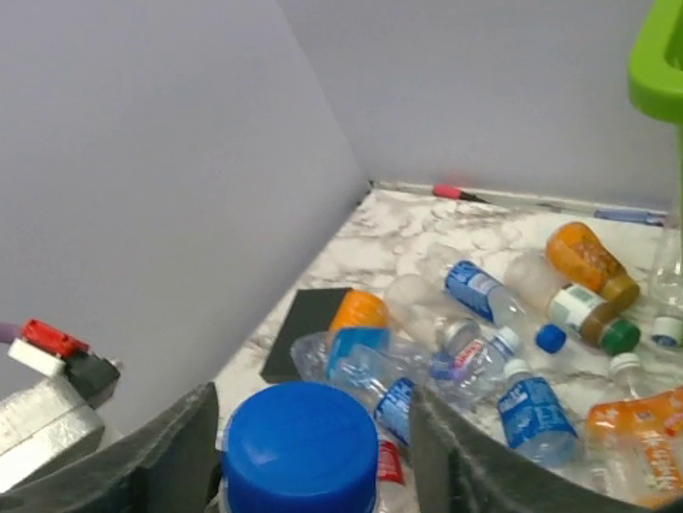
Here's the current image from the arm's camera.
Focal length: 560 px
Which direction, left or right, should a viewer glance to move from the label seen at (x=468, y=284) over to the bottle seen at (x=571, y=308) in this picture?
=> right
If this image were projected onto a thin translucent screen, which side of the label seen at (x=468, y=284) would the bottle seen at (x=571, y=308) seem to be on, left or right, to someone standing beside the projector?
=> right
